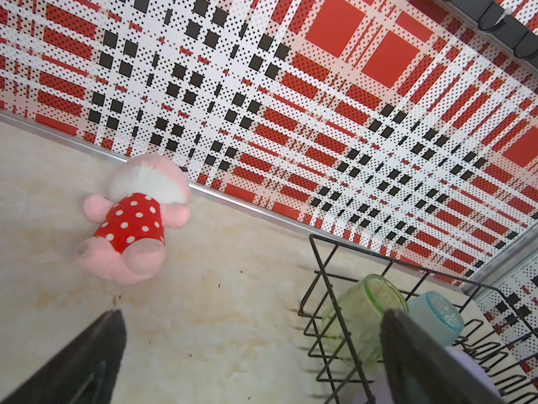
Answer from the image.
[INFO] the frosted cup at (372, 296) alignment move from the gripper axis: right: 15.1 cm and down: 20.9 cm
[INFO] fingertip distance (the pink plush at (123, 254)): 25.9 cm
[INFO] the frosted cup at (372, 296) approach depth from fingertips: 18.6 cm
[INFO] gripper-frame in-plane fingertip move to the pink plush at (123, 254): left: 13.7 cm and down: 13.2 cm
